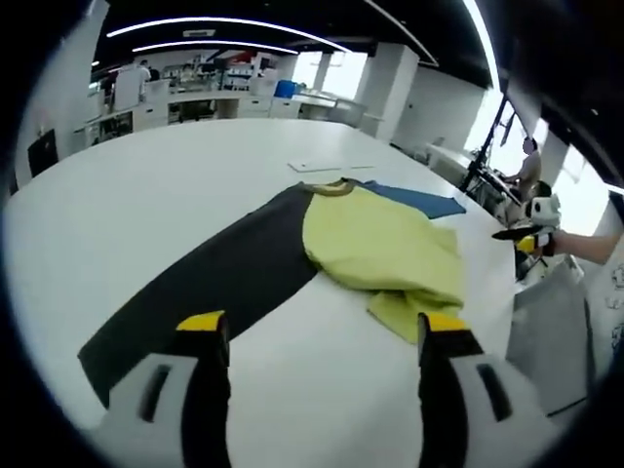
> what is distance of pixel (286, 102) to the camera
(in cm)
Depth: 210.4 centimetres.
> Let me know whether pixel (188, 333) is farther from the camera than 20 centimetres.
No.
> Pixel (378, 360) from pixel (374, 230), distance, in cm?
Around 21.9 centimetres, point to point.
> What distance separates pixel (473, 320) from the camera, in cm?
Around 23.7 centimetres.
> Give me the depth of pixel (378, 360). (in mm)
About 178 millimetres.
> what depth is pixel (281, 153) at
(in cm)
Its depth is about 55.2 centimetres.
